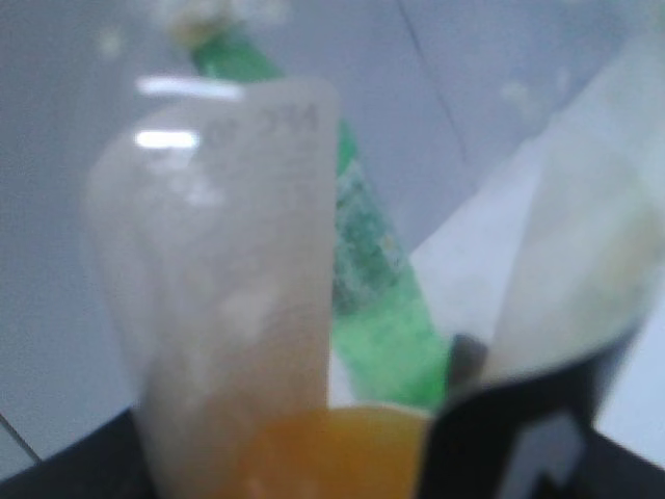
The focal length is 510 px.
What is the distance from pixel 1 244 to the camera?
0.29m

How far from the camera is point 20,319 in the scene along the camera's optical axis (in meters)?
0.30

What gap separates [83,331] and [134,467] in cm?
28.6

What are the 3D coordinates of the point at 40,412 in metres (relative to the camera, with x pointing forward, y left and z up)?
(0.311, 0.179, -0.107)

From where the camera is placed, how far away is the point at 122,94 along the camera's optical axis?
25.4cm

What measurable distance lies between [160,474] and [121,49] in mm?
229

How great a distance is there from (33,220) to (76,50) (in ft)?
0.36

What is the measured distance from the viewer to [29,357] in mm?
306

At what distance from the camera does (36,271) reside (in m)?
0.30

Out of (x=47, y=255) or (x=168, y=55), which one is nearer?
(x=168, y=55)

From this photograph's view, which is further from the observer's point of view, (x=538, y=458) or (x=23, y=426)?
(x=23, y=426)

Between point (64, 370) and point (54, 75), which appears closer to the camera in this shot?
point (54, 75)

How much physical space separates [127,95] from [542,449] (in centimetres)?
24.6

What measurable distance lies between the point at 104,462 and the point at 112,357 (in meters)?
0.29

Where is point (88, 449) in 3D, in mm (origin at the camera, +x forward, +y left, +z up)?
(72, 34, -30)

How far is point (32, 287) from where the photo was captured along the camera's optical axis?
303 millimetres

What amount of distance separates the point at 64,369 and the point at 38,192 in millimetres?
109

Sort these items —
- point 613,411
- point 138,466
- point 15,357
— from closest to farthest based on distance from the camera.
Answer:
point 138,466, point 613,411, point 15,357

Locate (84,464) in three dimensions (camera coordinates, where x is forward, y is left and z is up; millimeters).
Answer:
(68, 33, -30)

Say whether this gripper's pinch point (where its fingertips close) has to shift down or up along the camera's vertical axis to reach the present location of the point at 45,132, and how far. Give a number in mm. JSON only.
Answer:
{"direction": "up", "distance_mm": 85}

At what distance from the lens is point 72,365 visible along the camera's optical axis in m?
0.32

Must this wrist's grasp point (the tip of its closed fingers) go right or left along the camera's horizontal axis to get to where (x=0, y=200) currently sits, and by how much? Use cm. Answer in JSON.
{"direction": "left", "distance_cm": 19.0}

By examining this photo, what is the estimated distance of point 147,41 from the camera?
0.25 m

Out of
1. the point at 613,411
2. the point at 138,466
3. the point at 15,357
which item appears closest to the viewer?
the point at 138,466

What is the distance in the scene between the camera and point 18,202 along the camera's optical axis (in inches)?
11.49

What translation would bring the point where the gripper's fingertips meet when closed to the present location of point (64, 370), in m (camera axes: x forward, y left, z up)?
(0.196, 0.168, -0.051)

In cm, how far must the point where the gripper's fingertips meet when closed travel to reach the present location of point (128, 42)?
20.5
